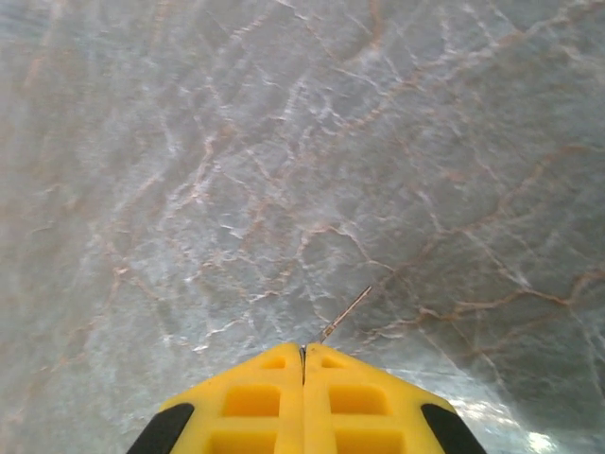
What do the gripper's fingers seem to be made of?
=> They seem to be made of plastic.
Is it the surface at (55, 410) or the point at (346, 312) that's farther from the camera?
=> surface at (55, 410)
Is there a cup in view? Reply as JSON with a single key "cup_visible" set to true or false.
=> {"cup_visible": false}
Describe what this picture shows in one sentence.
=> A yellow two-fingered gripper with its fingers closed is over a grey, veined surface, with a thin brownish sliver-like object at its tips.
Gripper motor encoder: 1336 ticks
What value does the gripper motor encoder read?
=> 1336 ticks
